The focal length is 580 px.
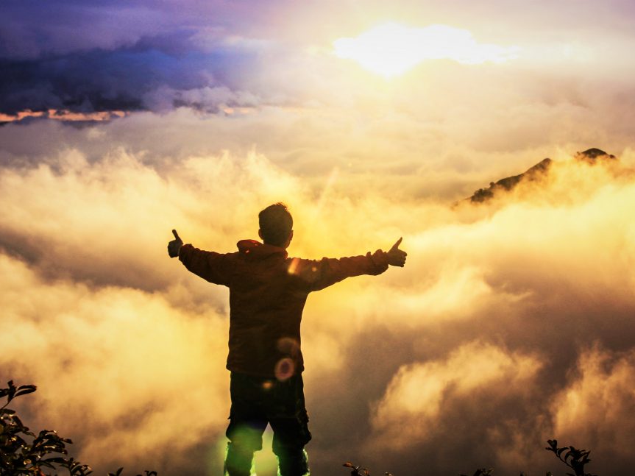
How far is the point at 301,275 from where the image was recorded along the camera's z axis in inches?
232

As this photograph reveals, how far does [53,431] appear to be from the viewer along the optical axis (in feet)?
16.4

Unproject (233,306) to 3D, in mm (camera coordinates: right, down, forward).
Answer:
(-885, 724, 6152)

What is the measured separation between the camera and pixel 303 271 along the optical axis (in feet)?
19.4

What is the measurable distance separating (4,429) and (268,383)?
2.36 meters

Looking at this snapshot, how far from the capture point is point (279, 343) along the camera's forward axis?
6005mm

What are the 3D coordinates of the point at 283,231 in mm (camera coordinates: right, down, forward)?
(-354, -68, 6087)

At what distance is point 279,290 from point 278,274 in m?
0.17

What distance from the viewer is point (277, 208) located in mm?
6120

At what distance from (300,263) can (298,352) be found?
950 millimetres

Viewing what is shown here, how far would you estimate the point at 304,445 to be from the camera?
624 centimetres

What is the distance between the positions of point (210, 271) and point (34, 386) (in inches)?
79.8

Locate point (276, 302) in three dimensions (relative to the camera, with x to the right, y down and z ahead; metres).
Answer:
(-0.42, 0.67, 5.98)

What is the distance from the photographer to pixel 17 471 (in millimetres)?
4722

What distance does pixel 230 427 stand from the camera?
6.14 metres

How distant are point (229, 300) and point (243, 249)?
0.55 m

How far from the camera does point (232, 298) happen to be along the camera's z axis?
6.16 m

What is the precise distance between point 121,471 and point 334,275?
2597 mm
